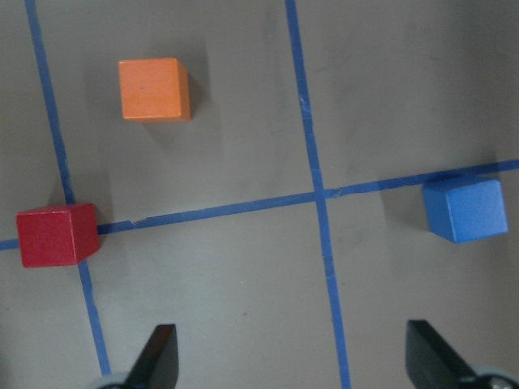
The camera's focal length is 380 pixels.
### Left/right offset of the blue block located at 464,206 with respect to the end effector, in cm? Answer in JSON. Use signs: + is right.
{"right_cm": 16.5}

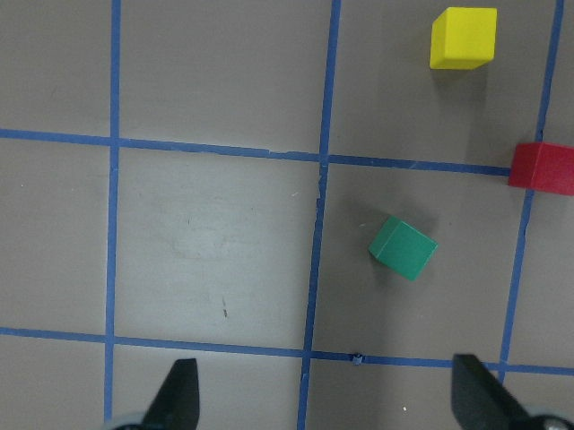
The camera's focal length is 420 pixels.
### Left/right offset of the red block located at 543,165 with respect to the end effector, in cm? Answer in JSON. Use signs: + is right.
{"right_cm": 24.7}

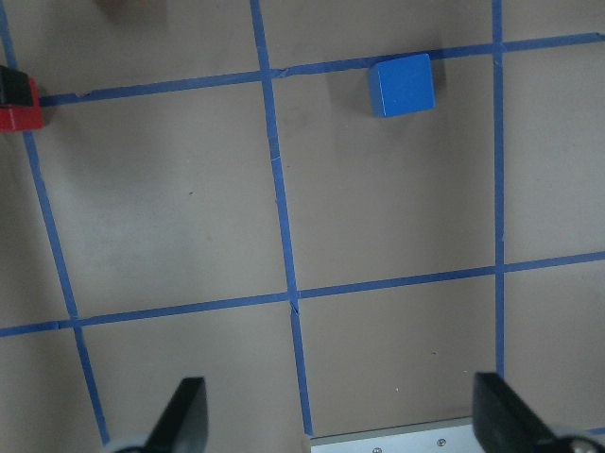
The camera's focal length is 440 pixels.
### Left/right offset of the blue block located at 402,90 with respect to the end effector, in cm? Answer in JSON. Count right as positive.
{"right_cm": 7.7}

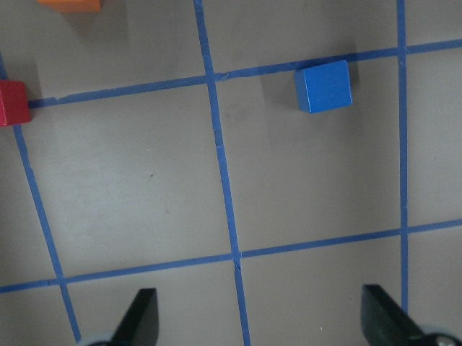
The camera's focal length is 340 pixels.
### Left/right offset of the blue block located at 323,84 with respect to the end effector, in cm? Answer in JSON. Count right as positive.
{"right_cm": 8.7}

